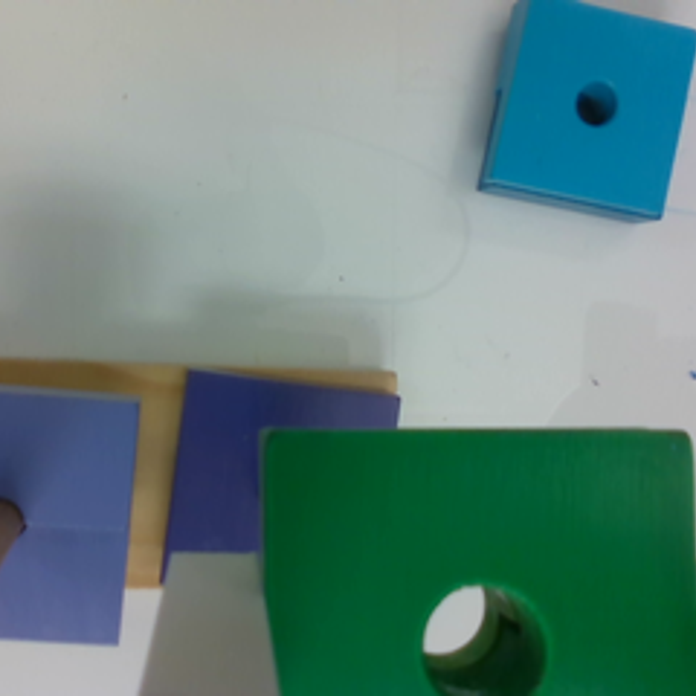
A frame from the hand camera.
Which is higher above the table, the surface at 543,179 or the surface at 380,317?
The surface at 543,179
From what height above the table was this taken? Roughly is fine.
36 centimetres
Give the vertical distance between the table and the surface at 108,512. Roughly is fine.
9 centimetres
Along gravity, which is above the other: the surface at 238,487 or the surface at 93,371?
The surface at 238,487
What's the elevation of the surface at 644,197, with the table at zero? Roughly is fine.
2 centimetres
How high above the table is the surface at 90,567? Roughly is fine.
8 centimetres
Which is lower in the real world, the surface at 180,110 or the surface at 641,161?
The surface at 180,110
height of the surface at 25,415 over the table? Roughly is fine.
9 centimetres
